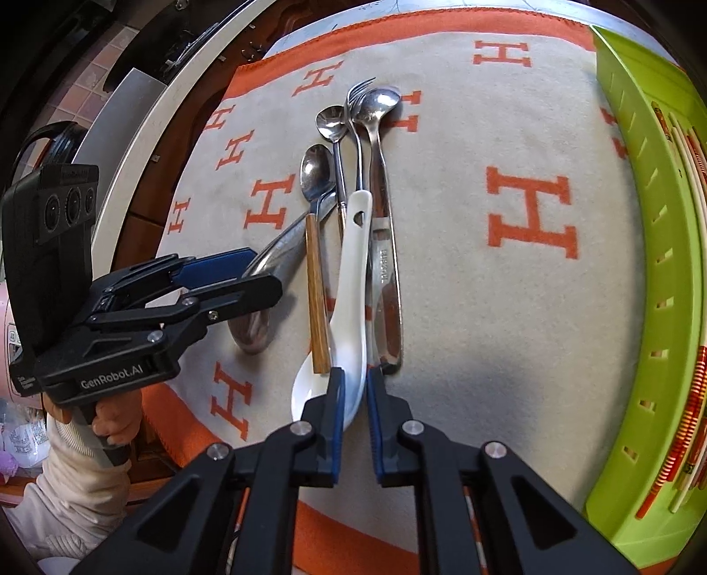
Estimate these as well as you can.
- Where in the image can you see a wooden-handled utensil? Answer in JSON.
- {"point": [316, 291]}
- Work out how far point column 420, row 220 is from the camera's viewpoint. Report lengths in mm. Roughly is fine. Answer in JSON.
- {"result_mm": 130}
- Now find how far point column 437, row 79 is from the fork at column 358, row 95. Report lengths in mm. Roughly is fine. Answer in JSON.
- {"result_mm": 60}
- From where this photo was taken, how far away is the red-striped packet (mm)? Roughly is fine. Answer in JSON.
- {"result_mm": null}
- Find the white ceramic spoon. Give the pixel, then the depth in mm. Answer in JSON.
- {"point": [353, 283], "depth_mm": 127}
- I'm wondering how far point column 329, row 256 is from the cream blanket at column 464, row 309. Report lengths in mm. Roughly is fine. Answer in JSON.
- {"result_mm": 79}
